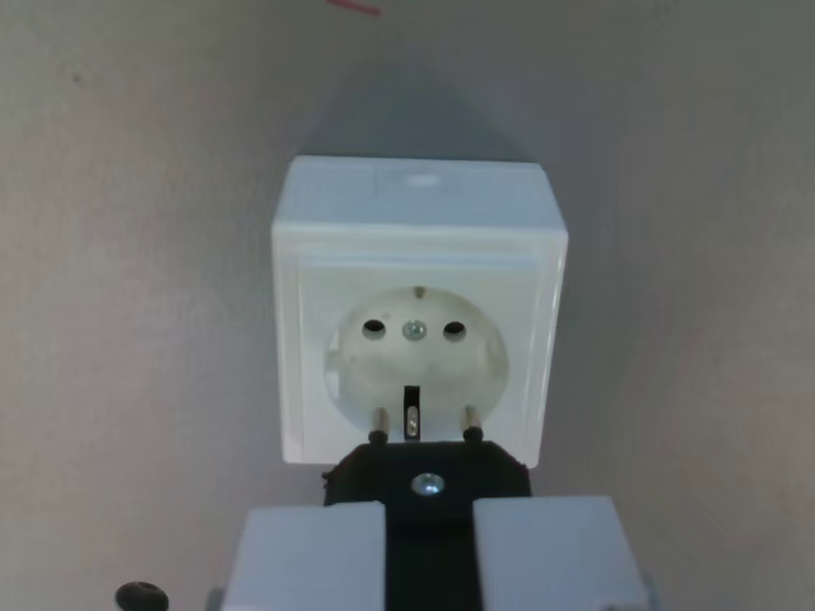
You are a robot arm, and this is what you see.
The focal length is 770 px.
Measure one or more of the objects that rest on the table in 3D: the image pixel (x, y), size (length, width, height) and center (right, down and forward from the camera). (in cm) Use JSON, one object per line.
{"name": "white power socket", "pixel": [441, 279], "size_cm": [5.9, 5.9, 5.2], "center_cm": [0.2, -0.2, 18.4]}

